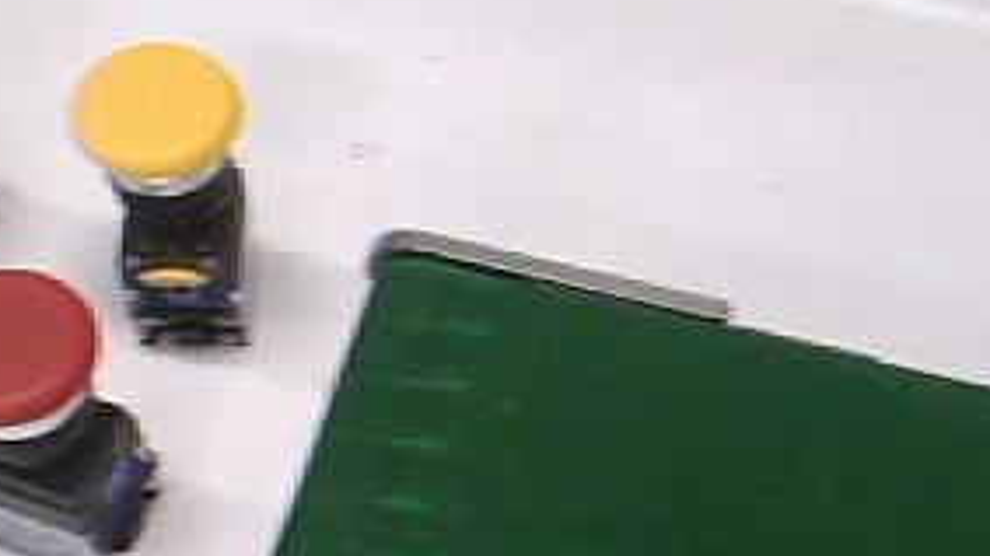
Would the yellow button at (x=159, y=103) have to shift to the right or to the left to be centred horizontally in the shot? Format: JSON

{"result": "right"}

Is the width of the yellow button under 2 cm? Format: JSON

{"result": false}

